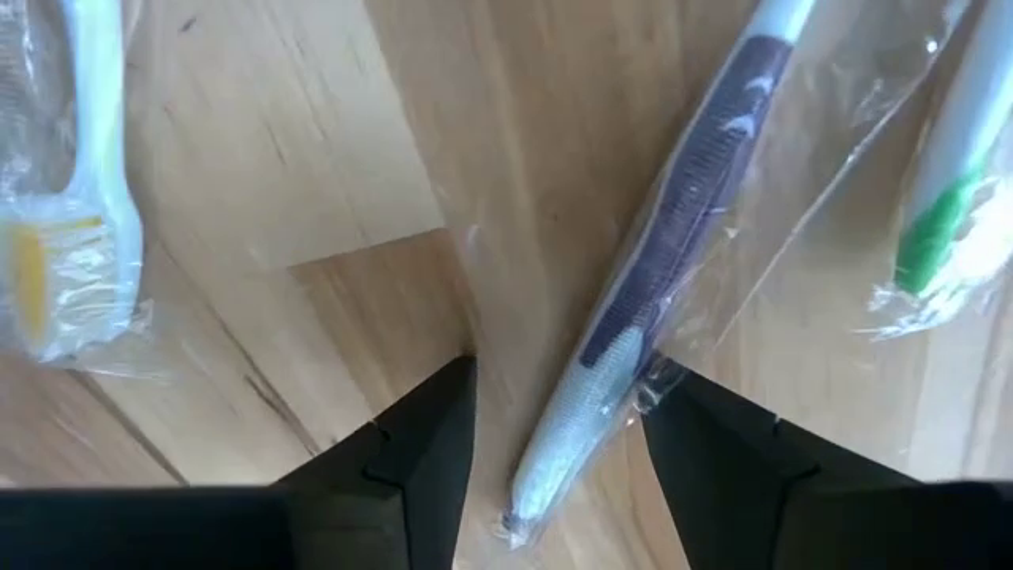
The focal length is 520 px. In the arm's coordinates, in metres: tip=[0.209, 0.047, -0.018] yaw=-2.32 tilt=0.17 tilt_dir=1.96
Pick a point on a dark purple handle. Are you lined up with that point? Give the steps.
Dark purple handle: pixel (701, 182)
Spot straight below the gripper: (567, 372)
Error right in the image ≈ 0.017 m
Error up in the image ≈ 0.047 m
Image right, in the arm's axes = (cos(yaw), sin(yaw)) = (cos(-2.32), sin(-2.32)) = (-0.681, -0.732)
Image up, in the arm's axes = (-sin(yaw), cos(yaw)) = (0.732, -0.681)
Move = error right * image right + error up * image up = 0.017 * (-0.681, -0.732) + 0.047 * (0.732, -0.681) = (0.023, -0.044) m
Target = tip + move = (0.209, 0.047) + (0.023, -0.044) = (0.232, 0.003) m
Length of the move = sqrt(0.023^2 + (-0.044)^2) = 0.050 m
Lined up (within 0.02 m)? 0.050 >= 0.02, so no
